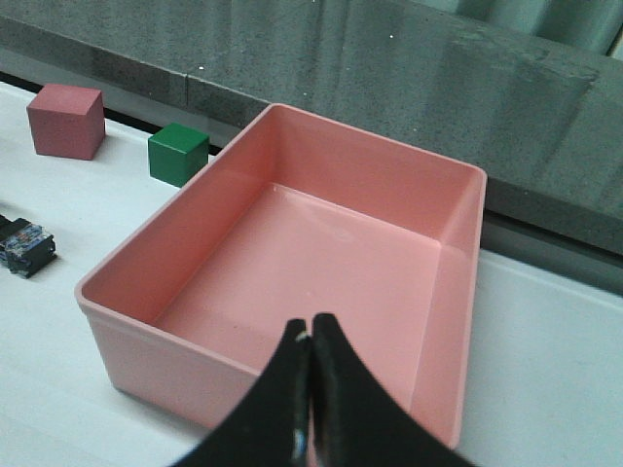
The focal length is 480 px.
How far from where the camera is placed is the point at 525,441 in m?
0.382

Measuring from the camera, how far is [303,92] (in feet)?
1.882

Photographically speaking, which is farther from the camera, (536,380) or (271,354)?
(536,380)

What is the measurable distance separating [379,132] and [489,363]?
262mm

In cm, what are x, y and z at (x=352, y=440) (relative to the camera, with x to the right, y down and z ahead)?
(0.6, 3.0, 6.6)

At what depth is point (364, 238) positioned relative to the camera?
1.738 feet

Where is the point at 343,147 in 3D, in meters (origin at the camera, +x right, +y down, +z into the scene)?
(0.038, -0.081, 0.521)

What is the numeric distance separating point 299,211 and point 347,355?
1.487 feet

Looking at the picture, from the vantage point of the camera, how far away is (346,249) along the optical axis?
0.510m

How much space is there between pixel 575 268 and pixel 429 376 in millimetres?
281

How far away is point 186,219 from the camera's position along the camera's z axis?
395mm

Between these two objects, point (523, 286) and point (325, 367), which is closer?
point (325, 367)

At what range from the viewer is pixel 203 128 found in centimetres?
58.4

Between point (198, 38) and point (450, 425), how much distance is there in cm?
55.7

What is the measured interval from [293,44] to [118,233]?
38.1 centimetres

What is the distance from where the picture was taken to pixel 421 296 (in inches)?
18.82

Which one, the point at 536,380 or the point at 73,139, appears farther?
the point at 73,139

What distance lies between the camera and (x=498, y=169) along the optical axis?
1.697 ft

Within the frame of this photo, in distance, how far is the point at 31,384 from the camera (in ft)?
1.127

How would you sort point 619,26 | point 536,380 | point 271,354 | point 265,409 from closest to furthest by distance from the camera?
1. point 265,409
2. point 271,354
3. point 536,380
4. point 619,26

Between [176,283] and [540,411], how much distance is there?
0.326 metres

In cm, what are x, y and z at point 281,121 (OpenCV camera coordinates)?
(-2.9, -11.1, 52.6)

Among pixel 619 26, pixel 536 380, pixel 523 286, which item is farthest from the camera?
pixel 619 26
